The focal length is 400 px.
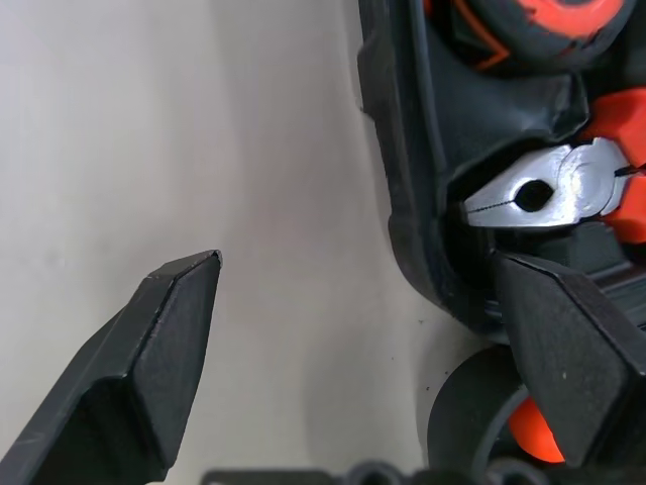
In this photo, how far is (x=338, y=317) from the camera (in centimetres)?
12.1

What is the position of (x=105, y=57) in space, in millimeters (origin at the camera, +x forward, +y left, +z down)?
(101, 56, -48)

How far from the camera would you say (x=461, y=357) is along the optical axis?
0.132 m

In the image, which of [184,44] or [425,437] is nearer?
[184,44]

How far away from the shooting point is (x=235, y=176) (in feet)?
0.362

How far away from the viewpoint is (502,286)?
0.322ft

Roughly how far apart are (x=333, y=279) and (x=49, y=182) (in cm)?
7.9

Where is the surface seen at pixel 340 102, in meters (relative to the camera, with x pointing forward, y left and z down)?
(0.116, -0.005, -0.041)

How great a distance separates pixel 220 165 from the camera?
0.109 meters

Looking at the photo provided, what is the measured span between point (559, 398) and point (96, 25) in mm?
136

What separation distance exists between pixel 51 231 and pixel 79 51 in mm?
46

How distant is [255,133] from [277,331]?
0.056 meters

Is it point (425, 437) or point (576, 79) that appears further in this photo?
point (425, 437)

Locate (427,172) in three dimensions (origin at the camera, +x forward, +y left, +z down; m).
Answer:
(0.094, -0.024, -0.017)

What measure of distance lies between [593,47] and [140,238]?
0.127 meters

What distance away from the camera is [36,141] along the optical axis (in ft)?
0.324

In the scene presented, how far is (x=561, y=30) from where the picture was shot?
9.7 cm

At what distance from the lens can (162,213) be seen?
10.7 cm

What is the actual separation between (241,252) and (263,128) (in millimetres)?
35

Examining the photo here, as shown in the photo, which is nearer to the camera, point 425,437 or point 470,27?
point 470,27

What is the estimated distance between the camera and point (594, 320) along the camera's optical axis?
0.226 feet
